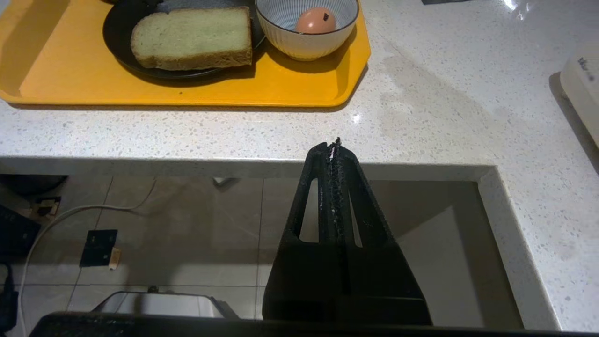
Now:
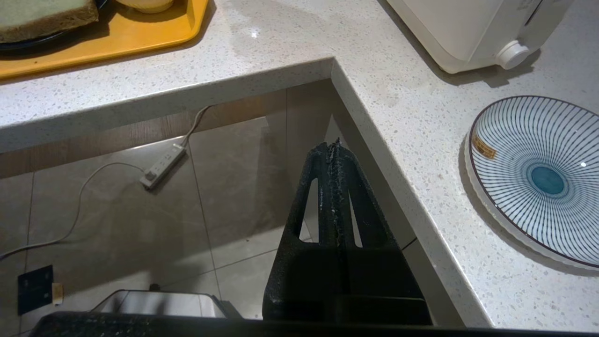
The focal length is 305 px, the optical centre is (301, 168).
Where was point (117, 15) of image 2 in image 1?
[265, 55]
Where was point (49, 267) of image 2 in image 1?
[115, 231]
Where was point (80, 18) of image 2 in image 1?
[236, 59]
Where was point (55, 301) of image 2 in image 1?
[110, 265]
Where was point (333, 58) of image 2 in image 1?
[494, 167]
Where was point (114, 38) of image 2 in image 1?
[259, 82]
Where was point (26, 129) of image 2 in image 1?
[155, 164]
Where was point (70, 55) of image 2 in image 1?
[214, 94]
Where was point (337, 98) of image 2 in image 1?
[469, 196]
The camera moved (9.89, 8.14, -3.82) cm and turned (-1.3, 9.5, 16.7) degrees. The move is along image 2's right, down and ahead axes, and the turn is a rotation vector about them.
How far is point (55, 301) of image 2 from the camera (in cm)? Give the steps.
In image 1: (110, 265)
Lens distortion: small
Without the rotation = (110, 265) rotated by (1.3, -9.5, -16.7) degrees = (75, 333)
Parallax in y = 333 - 301 = 32 px
Pixels from centre = 333 - 168 = 165 px
Depth = (focal length * move down - pixels from centre * move ahead) / parallax = (305 * 8.14 - 165 * (-3.82)) / 32 = (2482.7 - (-630.3)) / 32 = 3113 / 32 = 97.3 cm
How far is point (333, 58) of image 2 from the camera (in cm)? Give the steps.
In image 1: (494, 167)
Lens distortion: small
Without the rotation = (494, 167) rotated by (1.3, -9.5, -16.7) degrees = (422, 116)
Parallax in x = 422 - 333 = 89 px
Pixels from centre = 422 - 301 = 121 px
Depth = (focal length * move right - pixels from centre * move ahead) / parallax = (305 * 9.89 - 121 * (-3.82)) / 89 = (3016.45 - (-462.22)) / 89 = 3478.67 / 89 = 39.1 cm
